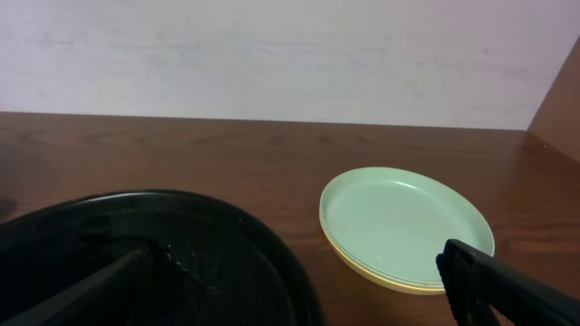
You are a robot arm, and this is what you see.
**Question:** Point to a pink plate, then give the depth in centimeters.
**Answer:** No pink plate in this image

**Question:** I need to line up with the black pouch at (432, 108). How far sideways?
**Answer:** Can't see any black pouch

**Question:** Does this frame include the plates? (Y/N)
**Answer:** Y

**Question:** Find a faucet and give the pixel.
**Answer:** Faucet not visible

